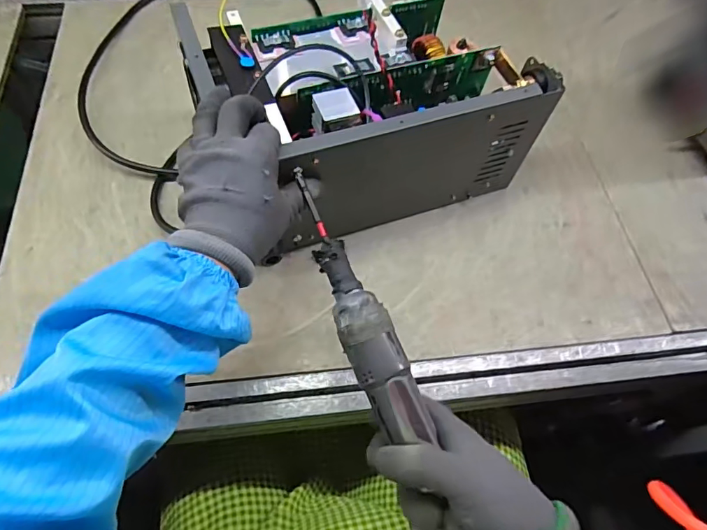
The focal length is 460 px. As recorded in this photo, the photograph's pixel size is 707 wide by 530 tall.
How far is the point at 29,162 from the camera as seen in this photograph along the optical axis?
53.5 cm

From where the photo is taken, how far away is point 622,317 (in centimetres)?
49.8

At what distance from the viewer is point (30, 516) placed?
20.7 cm

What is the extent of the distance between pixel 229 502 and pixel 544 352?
0.38m

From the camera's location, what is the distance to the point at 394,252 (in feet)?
1.71

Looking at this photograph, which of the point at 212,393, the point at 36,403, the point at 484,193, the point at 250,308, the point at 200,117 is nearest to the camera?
the point at 36,403

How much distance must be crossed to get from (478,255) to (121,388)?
1.279 feet

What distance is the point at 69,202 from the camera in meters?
0.51

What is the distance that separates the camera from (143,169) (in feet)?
1.79

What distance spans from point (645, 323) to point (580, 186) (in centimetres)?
17.9

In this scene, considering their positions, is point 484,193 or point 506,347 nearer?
point 506,347

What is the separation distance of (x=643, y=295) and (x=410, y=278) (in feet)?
0.83

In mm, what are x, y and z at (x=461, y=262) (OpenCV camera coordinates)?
(119, -3, 518)

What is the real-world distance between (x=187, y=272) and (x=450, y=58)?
351 mm

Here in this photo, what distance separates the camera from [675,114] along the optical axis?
2.004 feet

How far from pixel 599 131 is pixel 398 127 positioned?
1.289 feet

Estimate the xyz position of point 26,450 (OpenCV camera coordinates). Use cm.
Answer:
(-16.4, 9.3, 22.2)

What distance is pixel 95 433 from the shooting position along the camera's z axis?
0.772ft

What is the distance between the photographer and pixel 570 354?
0.48 meters

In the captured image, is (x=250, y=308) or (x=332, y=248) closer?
(x=332, y=248)

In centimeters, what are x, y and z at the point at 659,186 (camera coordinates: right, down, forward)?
(37.9, -9.8, 58.9)

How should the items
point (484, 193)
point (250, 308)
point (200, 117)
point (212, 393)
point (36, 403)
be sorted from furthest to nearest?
point (484, 193) → point (250, 308) → point (212, 393) → point (200, 117) → point (36, 403)

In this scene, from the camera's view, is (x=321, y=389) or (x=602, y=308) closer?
(x=321, y=389)
